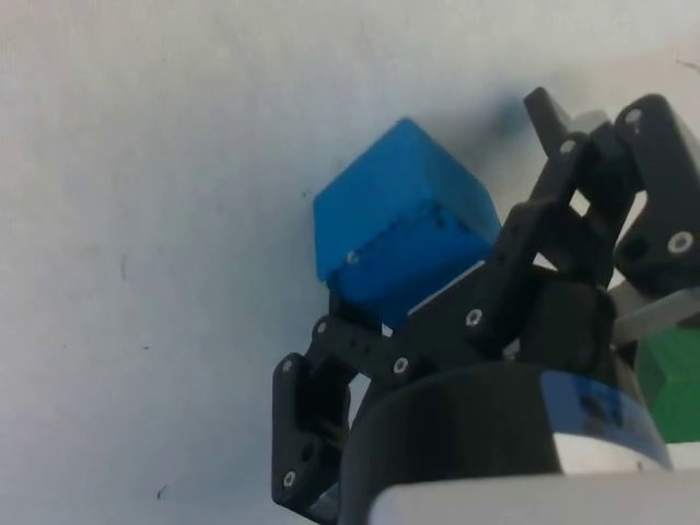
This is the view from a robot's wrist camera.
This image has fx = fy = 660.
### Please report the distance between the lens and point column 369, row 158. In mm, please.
240 mm

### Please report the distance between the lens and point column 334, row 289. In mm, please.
225 mm

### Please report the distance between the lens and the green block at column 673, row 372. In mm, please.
277 mm

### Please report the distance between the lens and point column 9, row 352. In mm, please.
301 mm

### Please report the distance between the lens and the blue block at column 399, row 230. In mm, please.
209 mm

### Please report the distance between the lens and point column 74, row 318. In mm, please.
291 mm

